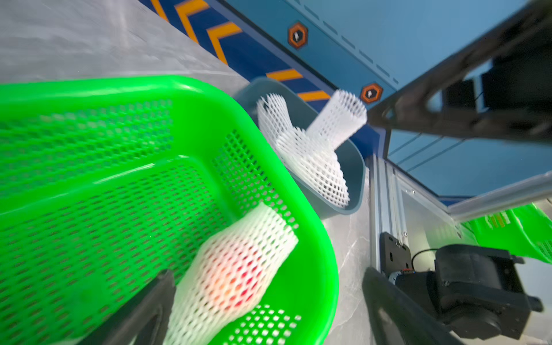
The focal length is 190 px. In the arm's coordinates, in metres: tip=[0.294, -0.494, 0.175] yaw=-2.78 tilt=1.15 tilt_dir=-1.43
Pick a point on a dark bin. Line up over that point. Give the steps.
Dark bin: at (261, 86)
Where the gripper would land: (223, 294)
Gap right in the picture ≈ 0.026 m
Gap up in the picture ≈ 0.293 m
Picture right, in the arm's axes = (cos(yaw), sin(yaw)) = (cos(-2.78), sin(-2.78)) = (-0.935, -0.354)
Picture up, in the arm's axes = (-sin(yaw), cos(yaw)) = (0.354, -0.935)
Move = gap right * picture right + gap up * picture up = 0.026 * (-0.935, -0.354) + 0.293 * (0.354, -0.935) = (0.079, -0.283) m
Goal = tip + move = (0.294, -0.494) + (0.079, -0.283) = (0.373, -0.777) m
Length of the move = sqrt(0.079^2 + (-0.283)^2) = 0.294 m
Already lined up (within 0.02 m)? 0.294 >= 0.02, so no
